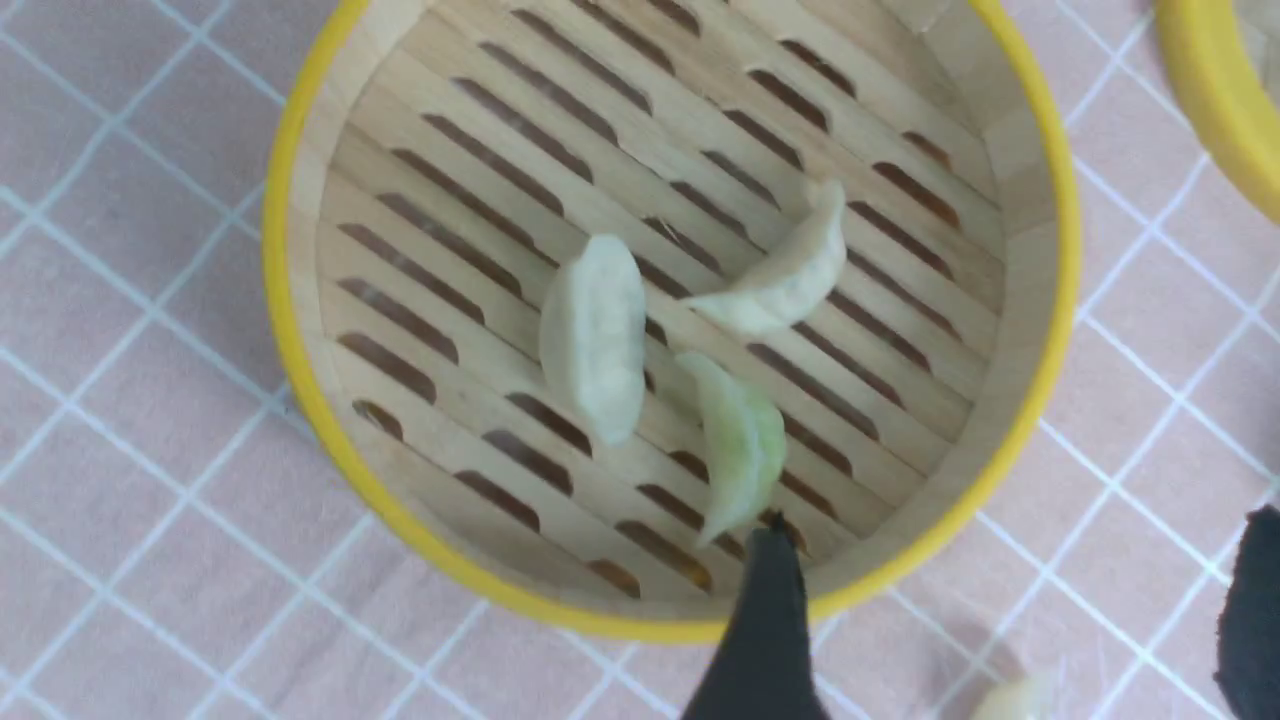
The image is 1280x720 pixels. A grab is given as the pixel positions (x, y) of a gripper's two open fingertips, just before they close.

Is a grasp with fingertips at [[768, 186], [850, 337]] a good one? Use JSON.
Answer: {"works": true}

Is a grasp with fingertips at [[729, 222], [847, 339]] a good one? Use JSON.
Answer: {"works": true}

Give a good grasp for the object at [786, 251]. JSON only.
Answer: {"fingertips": [[743, 222], [834, 336]]}

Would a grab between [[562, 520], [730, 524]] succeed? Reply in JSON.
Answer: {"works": false, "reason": "misses"}

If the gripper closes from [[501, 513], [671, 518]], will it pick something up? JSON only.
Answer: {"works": false, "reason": "misses"}

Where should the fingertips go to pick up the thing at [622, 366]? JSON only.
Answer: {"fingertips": [[589, 489], [596, 191]]}

